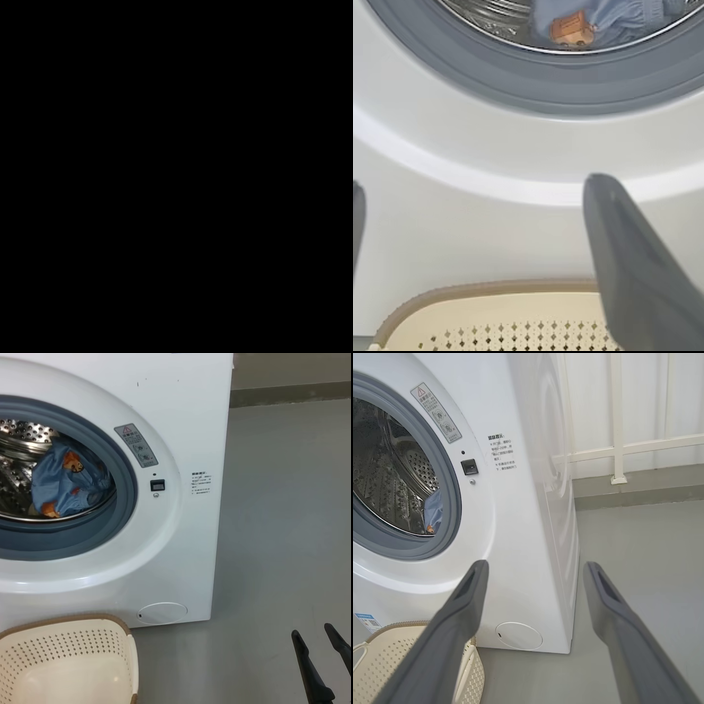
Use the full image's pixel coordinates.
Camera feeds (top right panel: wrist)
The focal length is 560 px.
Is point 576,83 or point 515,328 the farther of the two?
point 515,328

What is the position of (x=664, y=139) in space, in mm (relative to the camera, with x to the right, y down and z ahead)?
(108, -30, 454)

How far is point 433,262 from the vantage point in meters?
0.52

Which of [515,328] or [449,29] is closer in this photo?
[449,29]

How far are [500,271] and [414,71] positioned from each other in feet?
0.69

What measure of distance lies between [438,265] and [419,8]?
9.56 inches

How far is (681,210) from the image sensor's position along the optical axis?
477 millimetres

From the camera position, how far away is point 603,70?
43.5cm

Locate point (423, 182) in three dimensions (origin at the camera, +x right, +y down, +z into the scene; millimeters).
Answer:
(-86, 5, 455)

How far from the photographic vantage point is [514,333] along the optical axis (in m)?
0.54

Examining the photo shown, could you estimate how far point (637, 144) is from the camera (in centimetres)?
45.7

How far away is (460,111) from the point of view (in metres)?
0.43

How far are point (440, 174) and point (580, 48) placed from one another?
16.3cm

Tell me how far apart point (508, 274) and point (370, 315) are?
15.0 centimetres

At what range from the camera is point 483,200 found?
46.9cm

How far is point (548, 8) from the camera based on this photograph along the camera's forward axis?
0.50m

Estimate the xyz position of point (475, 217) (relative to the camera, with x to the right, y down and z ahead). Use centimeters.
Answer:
(-4.6, 3.5, 48.2)

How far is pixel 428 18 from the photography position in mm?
391

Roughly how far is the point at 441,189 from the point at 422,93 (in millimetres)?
84

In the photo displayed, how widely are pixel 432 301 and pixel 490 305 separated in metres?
0.05
